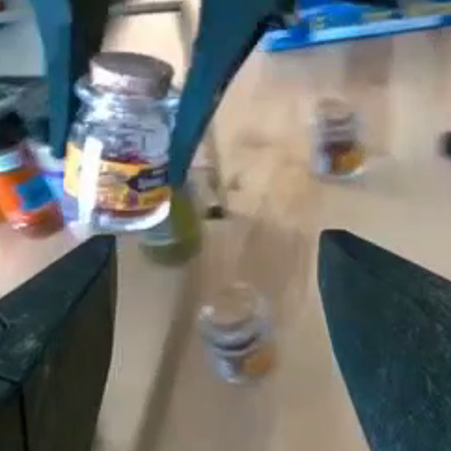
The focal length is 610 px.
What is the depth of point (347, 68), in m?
0.557
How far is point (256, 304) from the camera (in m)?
0.333
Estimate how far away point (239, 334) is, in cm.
32.9
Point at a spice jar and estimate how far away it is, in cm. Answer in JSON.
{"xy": [118, 151], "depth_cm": 20.6}
